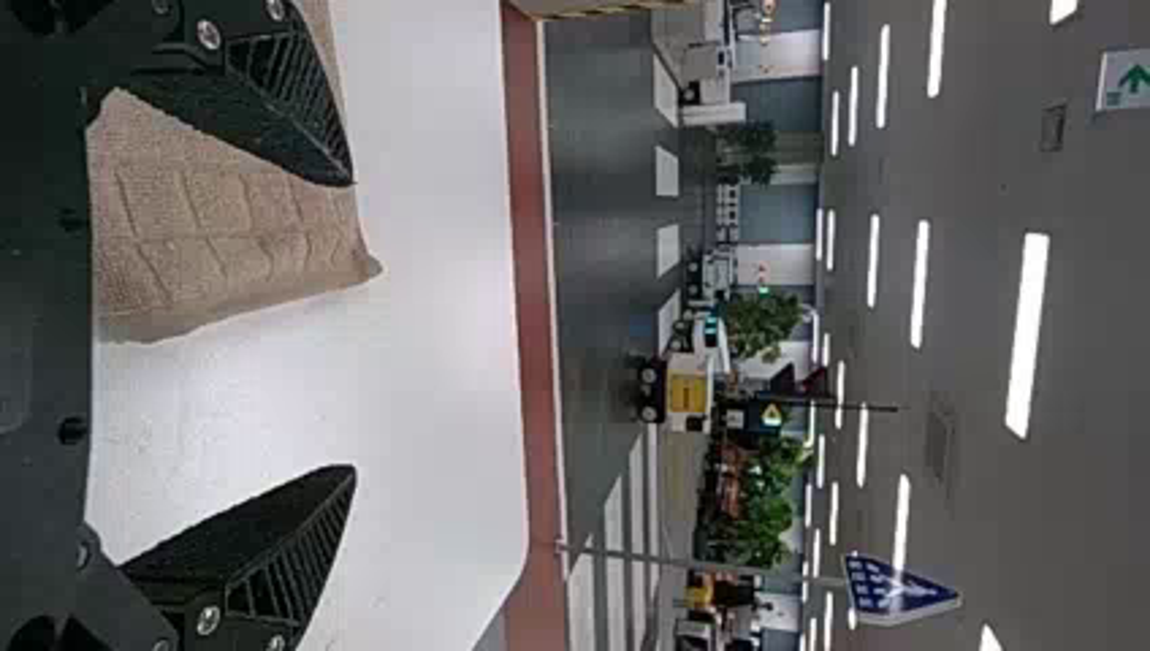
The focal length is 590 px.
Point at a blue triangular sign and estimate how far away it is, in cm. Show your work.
Position in the image: (896, 598)
Edges: (850, 591), (958, 591)
Apparent size = 958 - 850 = 108 px
Real size ≈ 53.7 cm
Depth = focal length · real size / apparent size = 590 · 53.7 / 108 = 293.4 cm
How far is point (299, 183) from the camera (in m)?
0.313
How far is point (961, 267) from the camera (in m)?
4.797
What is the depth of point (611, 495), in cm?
472.5
